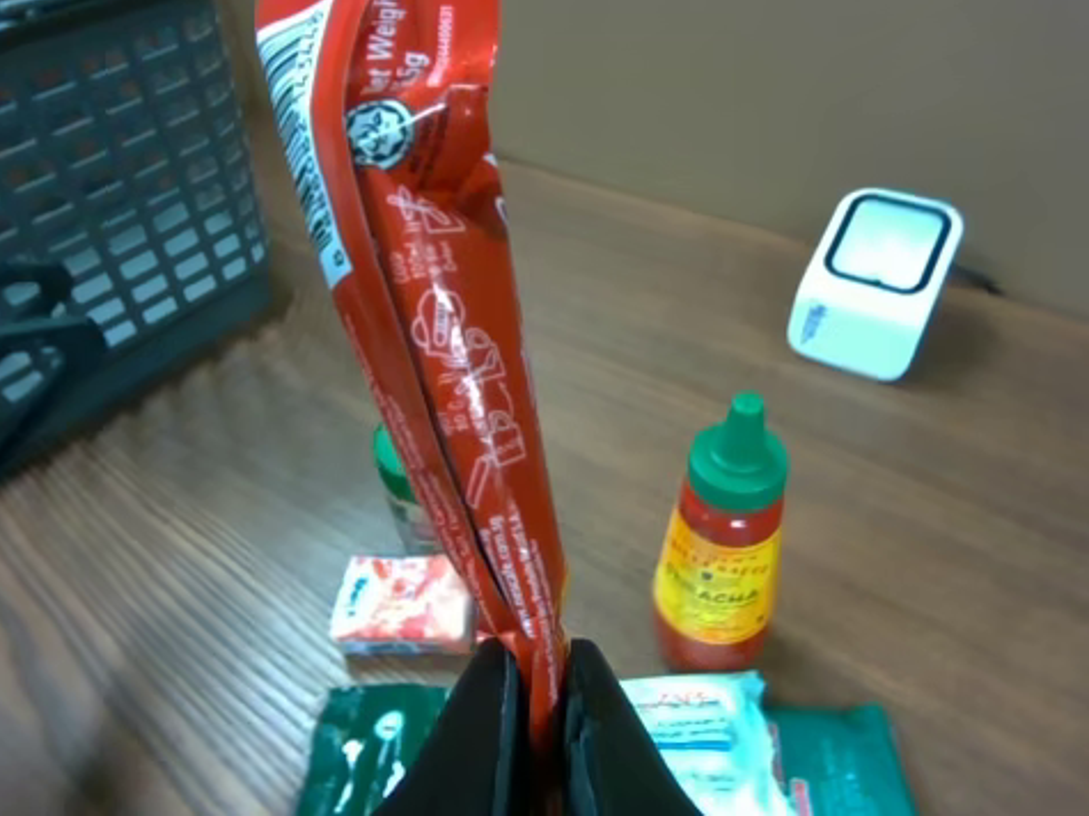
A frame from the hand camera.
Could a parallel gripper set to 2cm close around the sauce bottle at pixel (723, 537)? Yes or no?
No
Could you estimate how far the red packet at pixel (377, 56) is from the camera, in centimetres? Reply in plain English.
The estimated depth of the red packet at pixel (377, 56) from the camera is 7.3cm.
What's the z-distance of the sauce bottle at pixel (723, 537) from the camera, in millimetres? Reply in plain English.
The depth of the sauce bottle at pixel (723, 537) is 317mm.
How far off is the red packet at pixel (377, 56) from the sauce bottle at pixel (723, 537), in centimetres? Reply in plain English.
Taking depth into account, the sauce bottle at pixel (723, 537) and the red packet at pixel (377, 56) are 27.7cm apart.
